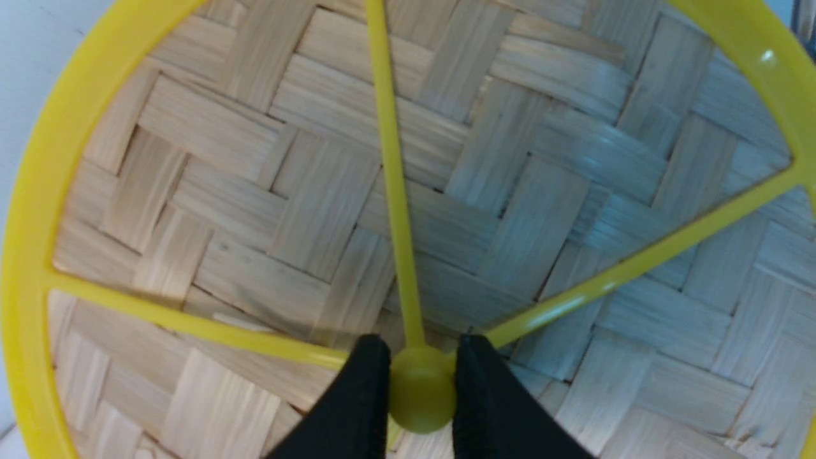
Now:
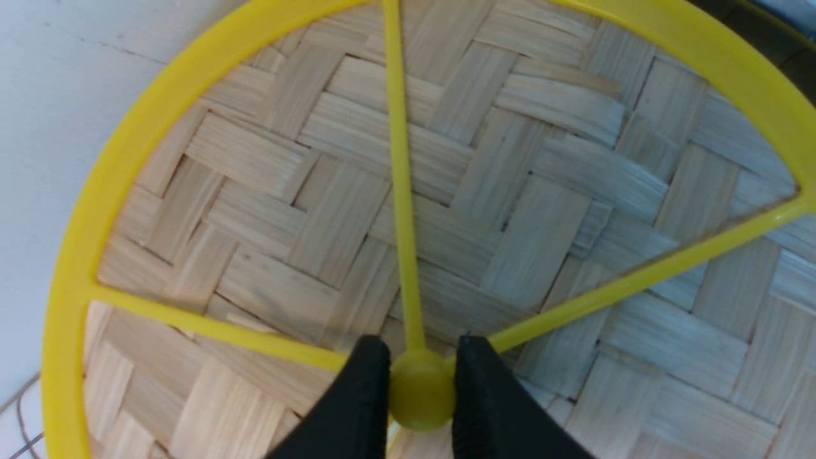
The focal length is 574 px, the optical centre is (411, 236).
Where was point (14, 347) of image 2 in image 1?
hidden
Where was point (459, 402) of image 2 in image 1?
on the gripper
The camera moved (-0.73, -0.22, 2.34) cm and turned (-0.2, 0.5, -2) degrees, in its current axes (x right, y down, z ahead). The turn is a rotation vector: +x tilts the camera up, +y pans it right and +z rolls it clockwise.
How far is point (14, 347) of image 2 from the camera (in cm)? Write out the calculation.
In image 1: hidden, so can't triangulate
Depth ≈ 22.7 cm
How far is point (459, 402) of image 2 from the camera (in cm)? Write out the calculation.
In image 1: it moves with the camera, so can't triangulate
Depth ≈ 10.5 cm
